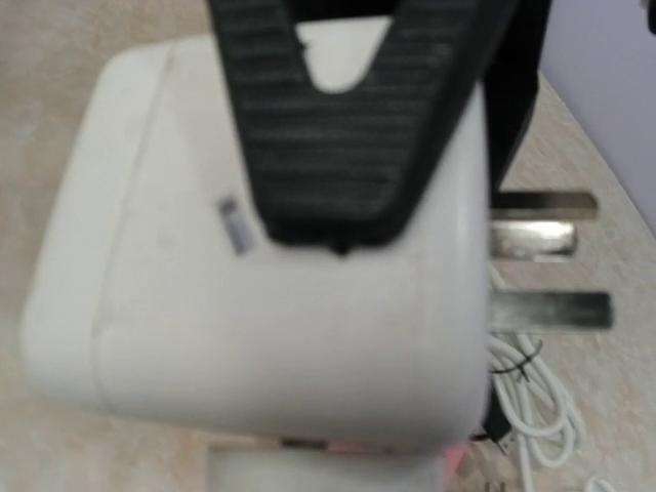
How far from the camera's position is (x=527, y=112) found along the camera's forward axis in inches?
4.81

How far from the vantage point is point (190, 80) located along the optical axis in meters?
0.064

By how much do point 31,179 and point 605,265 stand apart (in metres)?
0.545

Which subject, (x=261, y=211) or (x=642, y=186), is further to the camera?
(x=642, y=186)

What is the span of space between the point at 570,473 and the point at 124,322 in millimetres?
412

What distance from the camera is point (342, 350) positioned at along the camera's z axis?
49 mm

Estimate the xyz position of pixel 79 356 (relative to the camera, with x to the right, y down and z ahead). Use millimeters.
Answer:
(-27, 12, 55)

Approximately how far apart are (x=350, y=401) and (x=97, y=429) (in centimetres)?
27.3

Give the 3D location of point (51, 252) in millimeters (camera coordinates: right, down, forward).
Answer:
(-33, 1, 59)

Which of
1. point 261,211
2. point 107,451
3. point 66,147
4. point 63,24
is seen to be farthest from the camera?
point 63,24

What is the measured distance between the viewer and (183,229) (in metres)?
0.056

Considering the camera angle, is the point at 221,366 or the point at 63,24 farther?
the point at 63,24

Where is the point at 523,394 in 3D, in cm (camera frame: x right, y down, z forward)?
(12.4, 9.2, 30.7)

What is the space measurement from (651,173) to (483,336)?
68.5 cm

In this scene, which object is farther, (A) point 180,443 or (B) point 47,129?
(B) point 47,129

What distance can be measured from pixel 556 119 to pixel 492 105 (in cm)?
61.3

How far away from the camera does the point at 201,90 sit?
0.063m

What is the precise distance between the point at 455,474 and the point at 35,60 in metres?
0.468

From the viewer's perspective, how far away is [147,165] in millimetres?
60

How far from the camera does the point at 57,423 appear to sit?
0.872ft

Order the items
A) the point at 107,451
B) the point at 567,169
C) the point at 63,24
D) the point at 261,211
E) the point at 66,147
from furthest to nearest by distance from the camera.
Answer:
the point at 567,169
the point at 63,24
the point at 66,147
the point at 107,451
the point at 261,211

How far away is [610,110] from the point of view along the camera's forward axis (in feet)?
2.104

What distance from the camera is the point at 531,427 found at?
0.999ft
